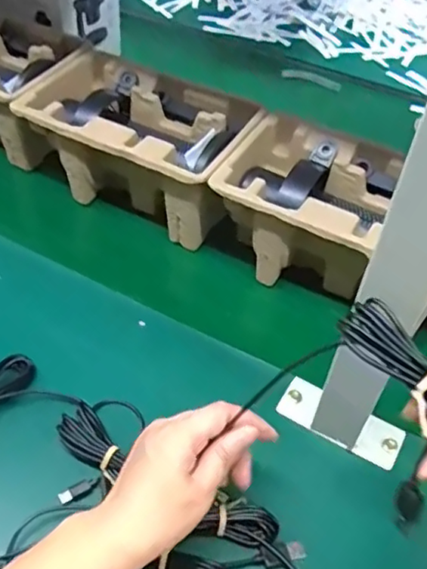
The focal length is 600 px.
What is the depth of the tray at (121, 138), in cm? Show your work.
Edges: (14, 100), (211, 176)
Physical size ≈ 22.9 cm
Size in the image = √((211 - 14)² + (176 - 100)²) = 211 px
Depth = focal length · physical size / size in the image = 600 · 22.9 / 211 = 65.1 cm
